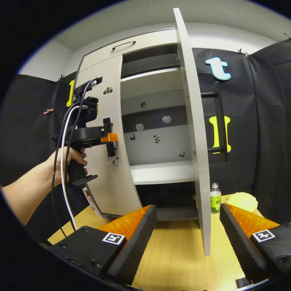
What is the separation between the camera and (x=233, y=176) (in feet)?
2.652

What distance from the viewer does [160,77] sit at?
0.471 m

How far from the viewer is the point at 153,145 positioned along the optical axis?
732mm

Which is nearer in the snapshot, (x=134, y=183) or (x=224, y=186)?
(x=134, y=183)

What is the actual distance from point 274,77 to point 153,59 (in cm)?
87.6

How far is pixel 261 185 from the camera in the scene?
678 millimetres

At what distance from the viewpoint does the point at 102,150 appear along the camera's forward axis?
473mm

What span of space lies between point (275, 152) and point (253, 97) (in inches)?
21.25

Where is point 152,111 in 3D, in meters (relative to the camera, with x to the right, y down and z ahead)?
(0.034, -0.219, 0.704)

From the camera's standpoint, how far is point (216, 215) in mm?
530

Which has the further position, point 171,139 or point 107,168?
point 171,139

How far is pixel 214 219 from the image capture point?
0.497m

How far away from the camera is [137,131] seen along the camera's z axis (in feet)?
2.452

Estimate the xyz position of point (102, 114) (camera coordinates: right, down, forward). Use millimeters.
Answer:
(-163, -125, 448)

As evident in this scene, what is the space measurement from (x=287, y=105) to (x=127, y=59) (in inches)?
40.15

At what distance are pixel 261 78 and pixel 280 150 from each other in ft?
2.230
